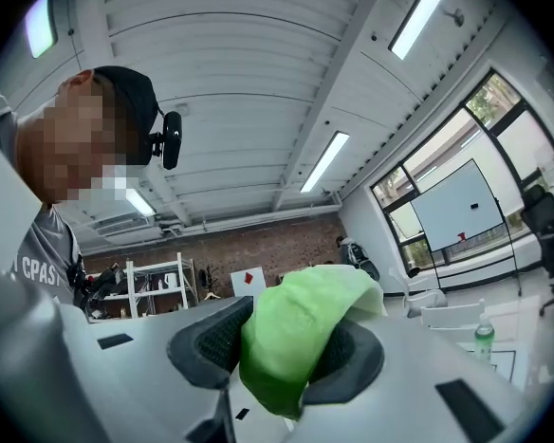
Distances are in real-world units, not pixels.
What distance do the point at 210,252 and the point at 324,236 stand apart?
2776 mm

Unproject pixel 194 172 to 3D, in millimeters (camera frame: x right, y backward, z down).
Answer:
(-1170, -1851, -719)

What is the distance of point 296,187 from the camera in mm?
2990

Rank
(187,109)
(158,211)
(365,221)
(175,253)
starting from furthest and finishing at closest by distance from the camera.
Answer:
(365,221), (175,253), (158,211), (187,109)

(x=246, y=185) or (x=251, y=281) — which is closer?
(x=251, y=281)

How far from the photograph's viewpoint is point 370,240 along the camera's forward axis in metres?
3.100

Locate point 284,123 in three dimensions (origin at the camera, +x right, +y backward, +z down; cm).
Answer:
(8.9, -157.4, -118.9)

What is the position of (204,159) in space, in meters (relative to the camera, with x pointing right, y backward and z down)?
(-0.958, -1.723, -0.830)

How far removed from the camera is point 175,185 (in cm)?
193.1

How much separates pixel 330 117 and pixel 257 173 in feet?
4.433

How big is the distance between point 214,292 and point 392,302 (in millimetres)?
3868

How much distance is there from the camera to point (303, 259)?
3.225m

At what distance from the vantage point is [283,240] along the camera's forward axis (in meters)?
3.316

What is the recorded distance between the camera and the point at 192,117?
3.812 feet

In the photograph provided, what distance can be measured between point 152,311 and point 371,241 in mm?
4969

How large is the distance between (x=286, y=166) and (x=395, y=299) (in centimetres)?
370.2

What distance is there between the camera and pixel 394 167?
8.210 ft

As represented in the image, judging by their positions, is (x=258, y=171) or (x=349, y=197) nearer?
(x=258, y=171)

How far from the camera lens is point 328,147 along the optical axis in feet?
5.360

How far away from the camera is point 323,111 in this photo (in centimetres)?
130.0

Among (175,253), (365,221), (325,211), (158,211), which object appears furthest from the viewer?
(325,211)

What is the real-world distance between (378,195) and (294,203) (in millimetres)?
2071

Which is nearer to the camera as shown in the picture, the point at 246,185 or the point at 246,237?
the point at 246,185
